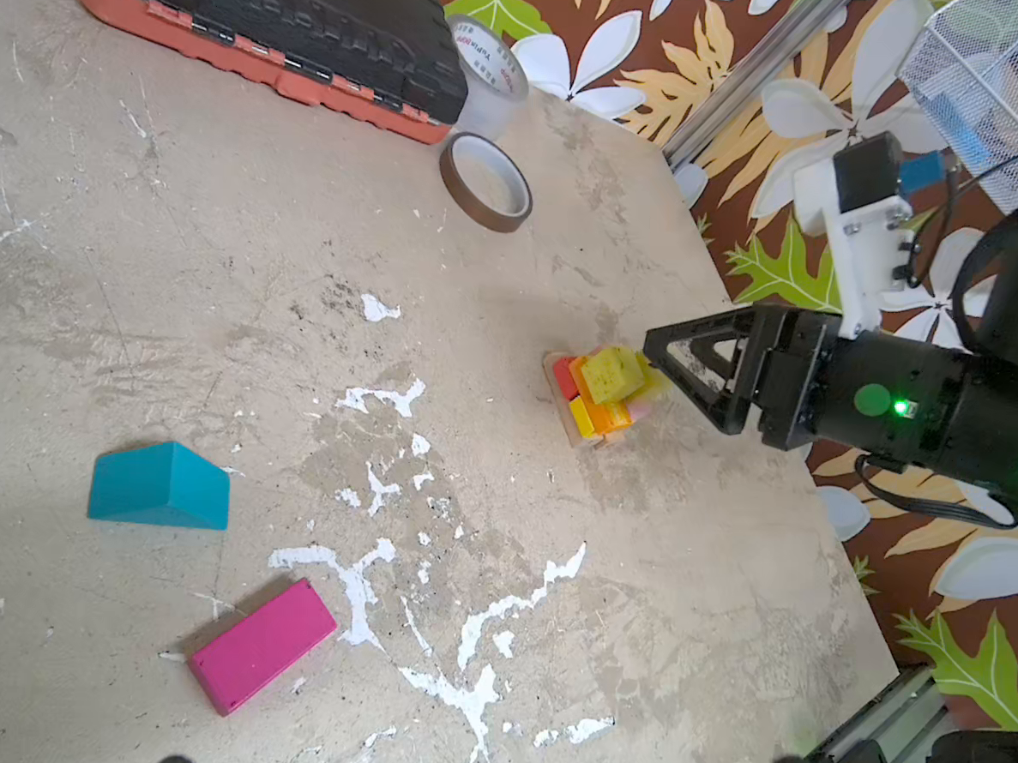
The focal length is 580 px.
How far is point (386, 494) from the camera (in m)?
0.35
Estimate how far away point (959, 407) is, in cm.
26.3
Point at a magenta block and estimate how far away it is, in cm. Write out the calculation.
Pixel: (264, 645)
Edge pixels: (243, 619), (281, 673)
Size in pixels = √((281 − 243)² + (673 − 619)²) = 66 px
Real size ≈ 2.9 cm
Depth = focal length × real size ÷ size in pixels = 580 × 2.9 ÷ 66 = 25.5 cm
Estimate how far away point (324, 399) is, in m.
0.35
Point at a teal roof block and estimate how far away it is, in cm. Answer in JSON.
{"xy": [161, 487], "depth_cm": 25.4}
